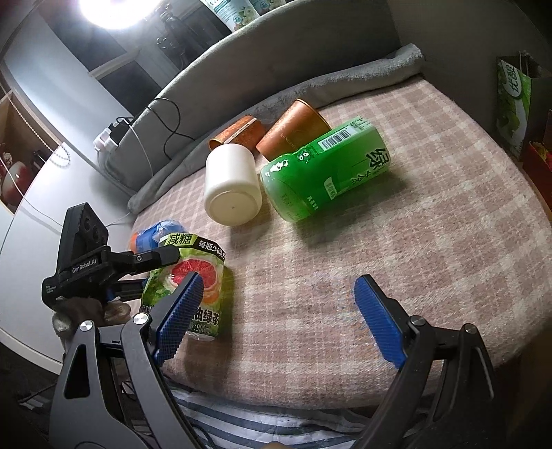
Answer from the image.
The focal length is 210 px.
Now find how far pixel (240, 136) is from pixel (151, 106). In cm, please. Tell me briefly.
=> The estimated distance from pixel (240, 136) to pixel (151, 106) is 25.4cm.
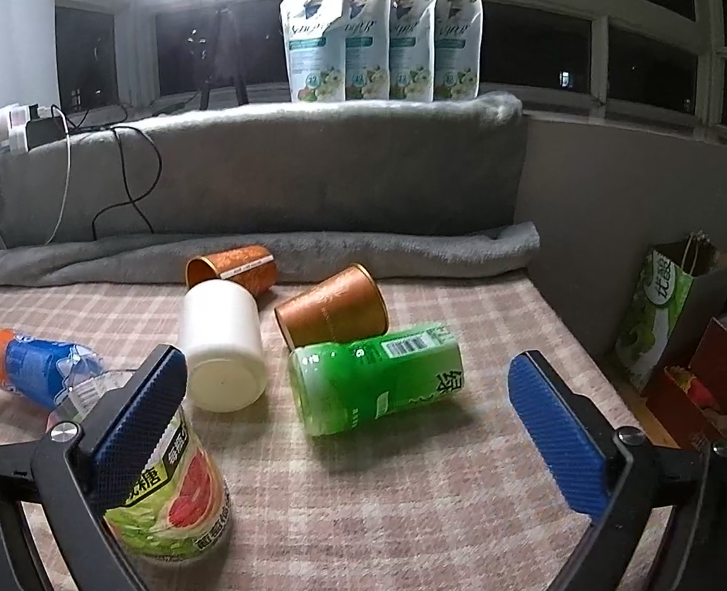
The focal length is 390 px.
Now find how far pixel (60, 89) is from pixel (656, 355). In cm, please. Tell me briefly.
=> The estimated distance from pixel (60, 89) to pixel (656, 355) is 138.6cm.
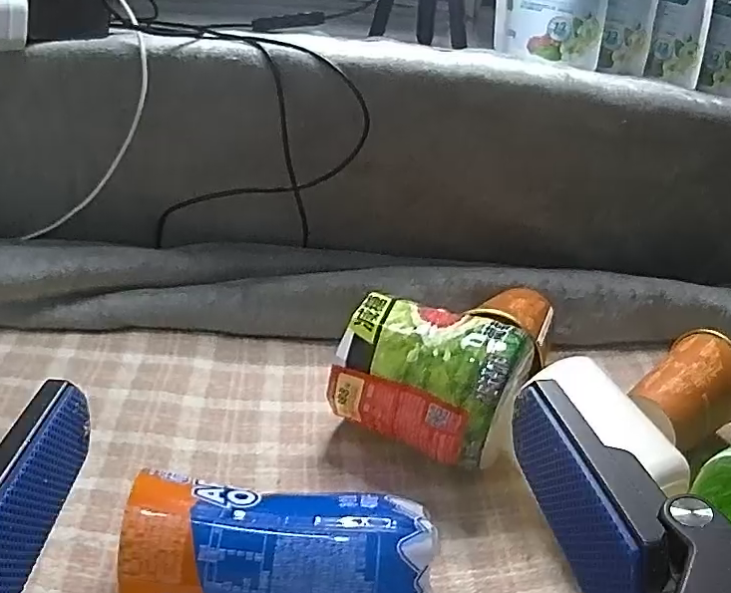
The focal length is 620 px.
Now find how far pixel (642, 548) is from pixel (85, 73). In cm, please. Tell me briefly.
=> The estimated distance from pixel (642, 548) to pixel (85, 73) is 41.5cm.
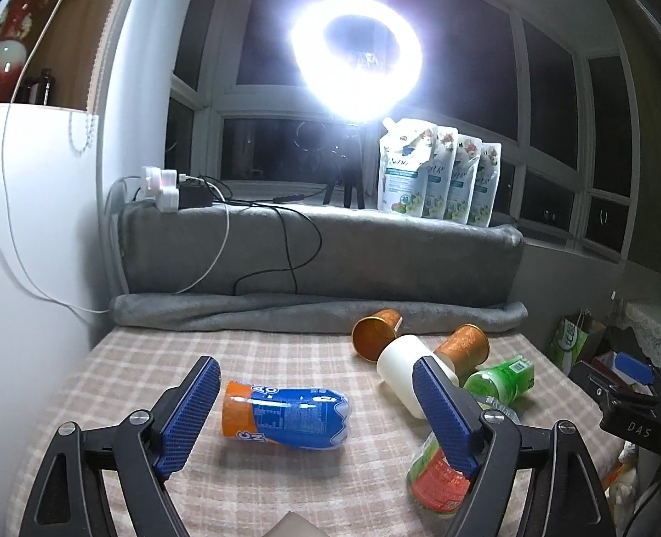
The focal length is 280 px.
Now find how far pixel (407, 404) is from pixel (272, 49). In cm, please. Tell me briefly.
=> The estimated distance from pixel (407, 404) to pixel (272, 49) is 130.1cm.
